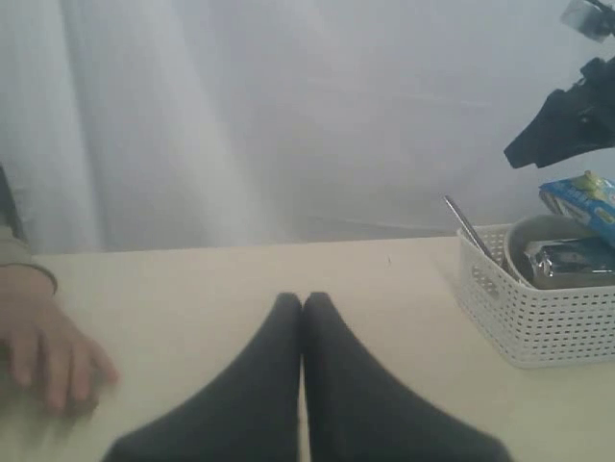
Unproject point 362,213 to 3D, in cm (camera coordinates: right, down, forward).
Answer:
(10.8, 0.6, 90.4)

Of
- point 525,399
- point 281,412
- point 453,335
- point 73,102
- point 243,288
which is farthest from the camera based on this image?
point 73,102

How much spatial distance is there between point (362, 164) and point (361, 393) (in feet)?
2.585

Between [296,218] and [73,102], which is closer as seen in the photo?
[73,102]

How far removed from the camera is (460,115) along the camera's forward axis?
0.819 meters

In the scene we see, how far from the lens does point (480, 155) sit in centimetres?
86.9

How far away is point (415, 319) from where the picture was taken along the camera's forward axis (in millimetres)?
540

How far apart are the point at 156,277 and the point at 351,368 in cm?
58.5

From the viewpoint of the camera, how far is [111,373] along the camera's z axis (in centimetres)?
43.4

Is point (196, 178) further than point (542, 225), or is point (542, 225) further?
point (196, 178)

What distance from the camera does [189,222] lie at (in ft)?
2.687

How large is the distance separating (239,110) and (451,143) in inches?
14.89

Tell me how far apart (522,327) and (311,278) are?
27.1 cm

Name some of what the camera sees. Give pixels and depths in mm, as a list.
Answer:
- basket [539, 327]: 433 mm

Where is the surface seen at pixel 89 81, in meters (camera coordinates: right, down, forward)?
(-0.314, -0.186, 0.692)

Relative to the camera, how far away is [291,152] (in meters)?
0.809

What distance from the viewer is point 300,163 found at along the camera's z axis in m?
0.823

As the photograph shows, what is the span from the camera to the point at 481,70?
777 mm
